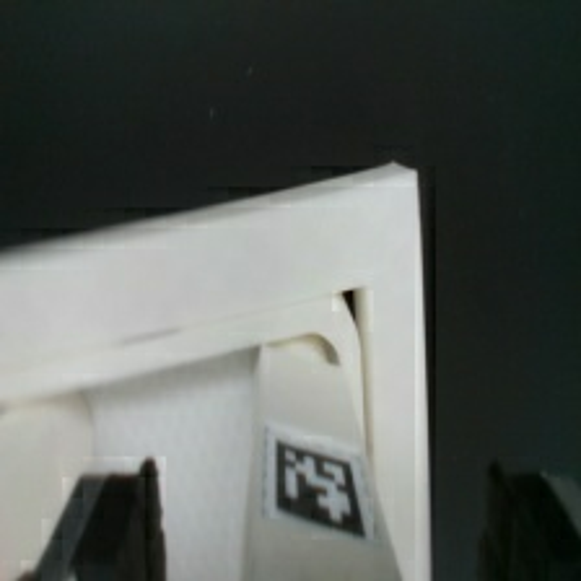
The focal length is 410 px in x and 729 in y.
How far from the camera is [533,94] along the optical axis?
0.547 ft

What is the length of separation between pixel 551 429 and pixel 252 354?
13.6cm

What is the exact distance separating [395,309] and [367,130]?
0.148 ft

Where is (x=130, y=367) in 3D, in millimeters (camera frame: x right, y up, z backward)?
(-57, -16, -143)

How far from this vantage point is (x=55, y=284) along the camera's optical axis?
13.9cm

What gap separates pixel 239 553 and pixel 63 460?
0.075 m

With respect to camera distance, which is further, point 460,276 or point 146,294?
point 460,276

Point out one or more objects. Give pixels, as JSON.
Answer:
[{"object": "tagged leg", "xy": [317, 481]}]

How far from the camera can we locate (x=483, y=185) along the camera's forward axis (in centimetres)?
17.0

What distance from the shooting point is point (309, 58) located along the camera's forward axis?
161 millimetres

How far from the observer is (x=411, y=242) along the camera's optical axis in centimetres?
14.3

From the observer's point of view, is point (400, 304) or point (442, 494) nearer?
point (400, 304)

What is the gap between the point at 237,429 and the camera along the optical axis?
0.578ft

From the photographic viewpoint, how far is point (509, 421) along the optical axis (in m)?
0.184

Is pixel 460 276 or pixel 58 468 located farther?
pixel 460 276

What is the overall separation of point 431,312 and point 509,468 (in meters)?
0.057

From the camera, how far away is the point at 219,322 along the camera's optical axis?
0.143 meters

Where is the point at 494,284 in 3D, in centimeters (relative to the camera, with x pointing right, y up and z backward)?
(8.5, 0.0, -17.6)
